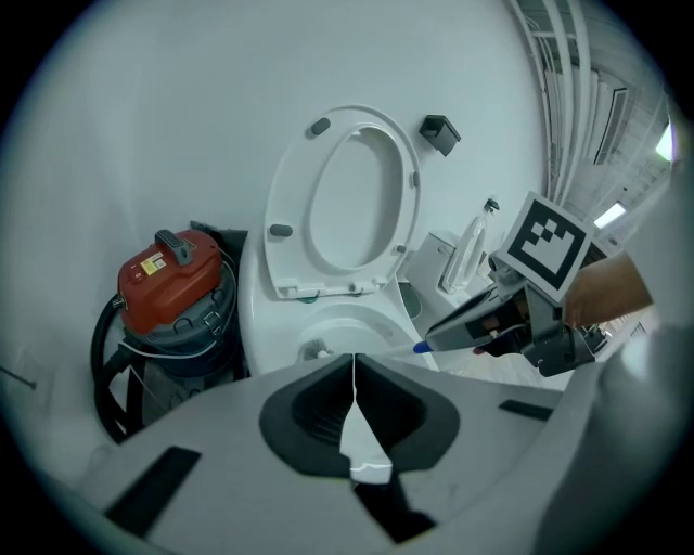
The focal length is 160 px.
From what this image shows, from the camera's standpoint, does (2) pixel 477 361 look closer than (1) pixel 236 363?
No

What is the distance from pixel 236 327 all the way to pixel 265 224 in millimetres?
392

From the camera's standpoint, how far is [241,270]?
30.1 centimetres

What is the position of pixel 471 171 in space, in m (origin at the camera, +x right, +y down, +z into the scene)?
(0.846, -0.729, 0.877)

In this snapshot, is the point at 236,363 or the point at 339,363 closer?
the point at 339,363

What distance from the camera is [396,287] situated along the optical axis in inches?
19.61

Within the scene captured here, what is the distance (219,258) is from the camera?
35.5cm

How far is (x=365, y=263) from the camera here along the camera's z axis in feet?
1.359

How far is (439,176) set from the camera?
0.800 meters

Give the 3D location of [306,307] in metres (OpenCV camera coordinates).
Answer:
(-0.099, 0.072, 0.361)

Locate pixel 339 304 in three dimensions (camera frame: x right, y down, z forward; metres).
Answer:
(-0.026, 0.073, 0.416)

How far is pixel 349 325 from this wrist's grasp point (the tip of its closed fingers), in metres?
0.364

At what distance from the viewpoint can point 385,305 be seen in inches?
18.74

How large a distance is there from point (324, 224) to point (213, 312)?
1.079 feet

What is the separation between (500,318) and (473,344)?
38 mm

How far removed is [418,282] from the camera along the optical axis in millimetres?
884

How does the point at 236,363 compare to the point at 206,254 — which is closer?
the point at 206,254

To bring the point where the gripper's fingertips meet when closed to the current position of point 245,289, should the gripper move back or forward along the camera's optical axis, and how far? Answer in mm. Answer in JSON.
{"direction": "forward", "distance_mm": 148}

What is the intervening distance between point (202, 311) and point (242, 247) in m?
0.262

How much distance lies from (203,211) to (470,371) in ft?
5.725

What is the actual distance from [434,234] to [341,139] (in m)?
0.732

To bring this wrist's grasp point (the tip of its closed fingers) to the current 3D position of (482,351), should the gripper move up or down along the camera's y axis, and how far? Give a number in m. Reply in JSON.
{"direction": "down", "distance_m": 0.043}

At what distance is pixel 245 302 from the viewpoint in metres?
0.252

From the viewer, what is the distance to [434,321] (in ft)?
2.733

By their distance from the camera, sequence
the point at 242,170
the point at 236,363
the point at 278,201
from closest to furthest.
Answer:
1. the point at 278,201
2. the point at 242,170
3. the point at 236,363

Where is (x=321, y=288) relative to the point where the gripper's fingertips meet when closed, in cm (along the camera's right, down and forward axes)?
(-7.2, -2.4, 25.5)

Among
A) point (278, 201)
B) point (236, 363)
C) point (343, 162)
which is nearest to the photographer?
point (278, 201)
